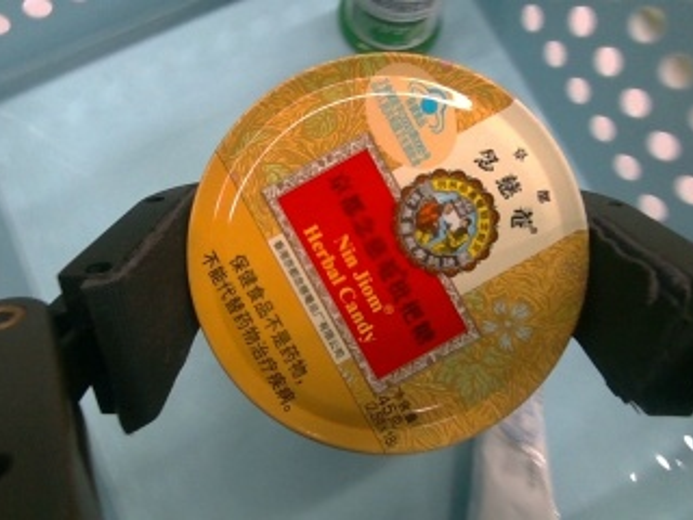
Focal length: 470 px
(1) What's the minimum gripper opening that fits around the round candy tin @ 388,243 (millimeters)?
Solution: It's about 62 millimeters across.
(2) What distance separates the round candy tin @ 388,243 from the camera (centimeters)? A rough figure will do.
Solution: The round candy tin @ 388,243 sits about 7 centimeters away.
